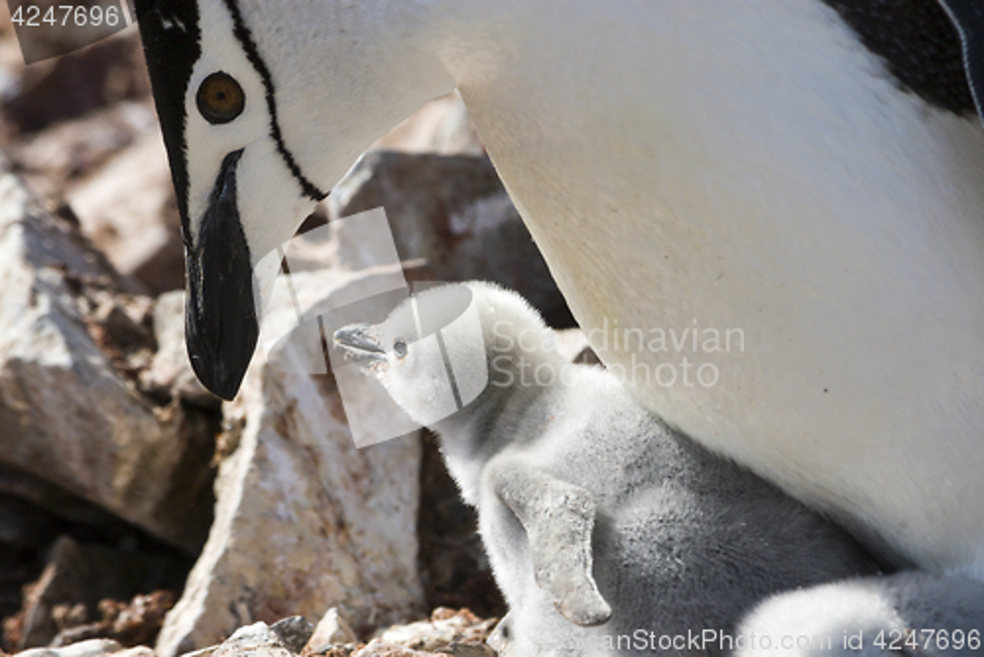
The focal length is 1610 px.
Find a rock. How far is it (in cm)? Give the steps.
Position in the image: (445, 223)
Edge pixels: (347, 176), (569, 311)
Span in the image = √((569 − 347)² + (311 − 176)²) = 260 px
Real span ≈ 8.0 cm
Depth = focal length × real span ÷ span in the image = 1610 × 8.0 ÷ 260 = 49.5 cm
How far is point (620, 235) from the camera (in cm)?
29.8
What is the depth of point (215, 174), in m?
0.29
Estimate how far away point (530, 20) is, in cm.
28.0
